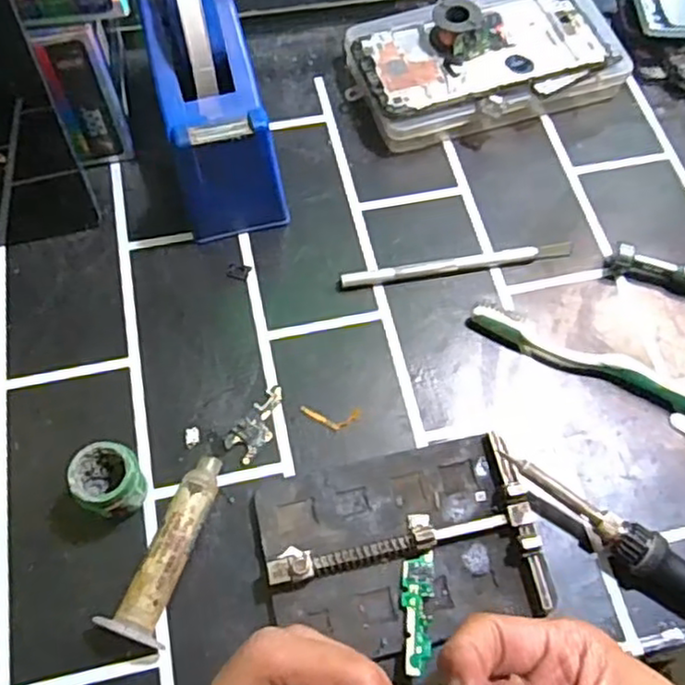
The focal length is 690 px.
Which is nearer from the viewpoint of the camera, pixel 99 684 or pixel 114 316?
pixel 99 684

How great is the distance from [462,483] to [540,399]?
66 millimetres

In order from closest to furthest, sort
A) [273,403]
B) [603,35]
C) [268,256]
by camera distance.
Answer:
[273,403] < [268,256] < [603,35]

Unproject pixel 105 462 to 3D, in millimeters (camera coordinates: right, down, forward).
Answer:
(-113, 57, 327)

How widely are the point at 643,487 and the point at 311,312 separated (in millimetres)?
199

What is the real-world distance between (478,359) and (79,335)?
0.724 feet

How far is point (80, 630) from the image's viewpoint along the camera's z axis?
0.315 meters

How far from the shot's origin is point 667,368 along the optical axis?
0.378 metres

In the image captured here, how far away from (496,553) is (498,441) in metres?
0.054

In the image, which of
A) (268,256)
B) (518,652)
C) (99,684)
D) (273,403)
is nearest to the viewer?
(518,652)

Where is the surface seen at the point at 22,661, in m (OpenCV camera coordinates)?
(-0.144, 0.143, 0.308)

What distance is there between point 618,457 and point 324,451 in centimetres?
15.3

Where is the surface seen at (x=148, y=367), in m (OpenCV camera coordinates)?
(-0.105, 0.014, 0.372)

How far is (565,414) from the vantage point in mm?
364

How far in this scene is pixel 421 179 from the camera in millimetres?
433

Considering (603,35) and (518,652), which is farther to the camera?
(603,35)

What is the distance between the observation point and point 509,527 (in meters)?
0.327

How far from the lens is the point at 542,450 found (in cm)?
35.5

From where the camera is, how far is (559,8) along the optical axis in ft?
1.494

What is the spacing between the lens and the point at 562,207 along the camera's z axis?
0.426 meters

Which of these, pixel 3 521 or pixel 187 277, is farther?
pixel 187 277

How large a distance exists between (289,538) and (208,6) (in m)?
0.286

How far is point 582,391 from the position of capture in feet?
1.207
